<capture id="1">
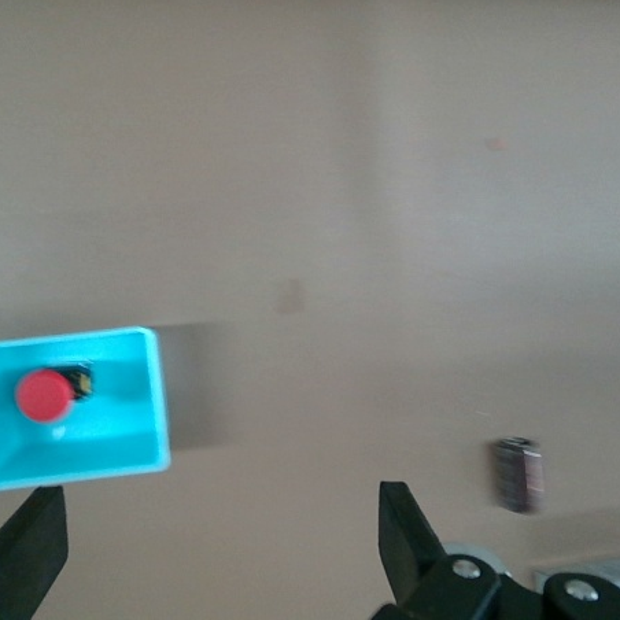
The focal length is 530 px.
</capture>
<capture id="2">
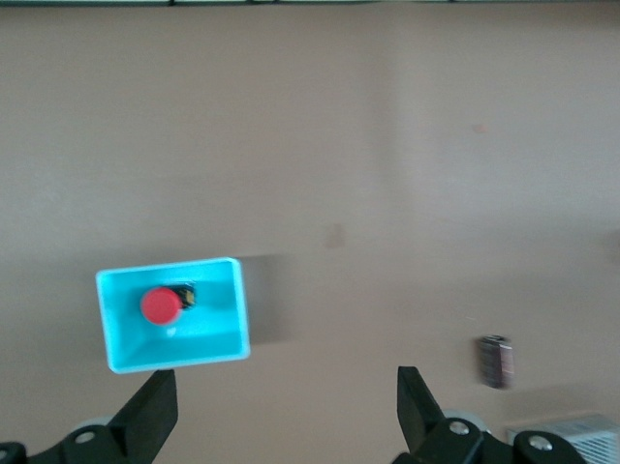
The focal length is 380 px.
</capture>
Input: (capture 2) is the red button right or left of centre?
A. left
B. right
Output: A.
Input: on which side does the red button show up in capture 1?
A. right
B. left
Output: B.
